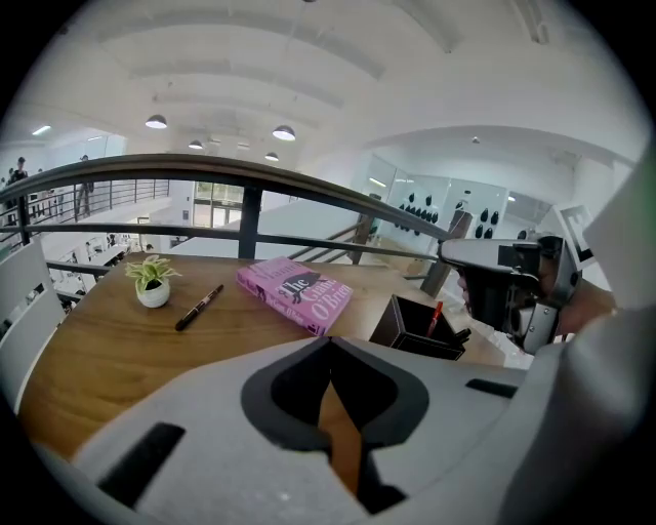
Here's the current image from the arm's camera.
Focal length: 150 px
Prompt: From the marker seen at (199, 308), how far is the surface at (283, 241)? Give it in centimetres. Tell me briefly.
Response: About 38.0 centimetres.

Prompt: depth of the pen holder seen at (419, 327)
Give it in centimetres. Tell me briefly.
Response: Somewhere near 20.8 centimetres.

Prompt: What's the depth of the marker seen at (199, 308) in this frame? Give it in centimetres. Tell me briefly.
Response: Somewhere near 22.1 centimetres.

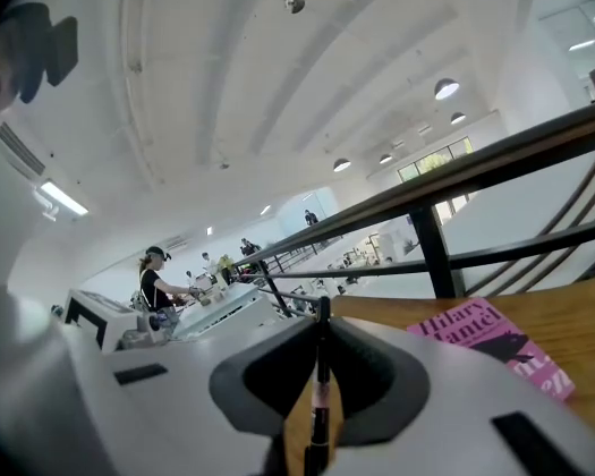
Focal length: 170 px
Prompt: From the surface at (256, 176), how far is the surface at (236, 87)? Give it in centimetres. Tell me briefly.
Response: About 246.9 centimetres.

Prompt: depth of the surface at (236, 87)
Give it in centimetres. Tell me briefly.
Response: Somewhere near 231.1 centimetres.

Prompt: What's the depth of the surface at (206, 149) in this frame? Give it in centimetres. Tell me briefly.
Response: Somewhere near 334.5 centimetres.

